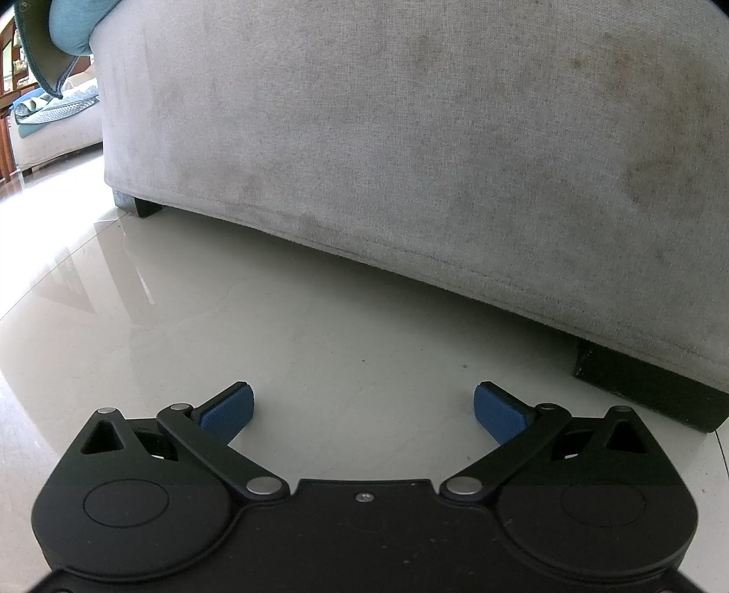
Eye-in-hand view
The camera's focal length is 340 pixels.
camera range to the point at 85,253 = 11 inches.
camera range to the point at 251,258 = 10 inches.
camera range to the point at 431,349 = 7 inches.
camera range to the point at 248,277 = 9 inches.
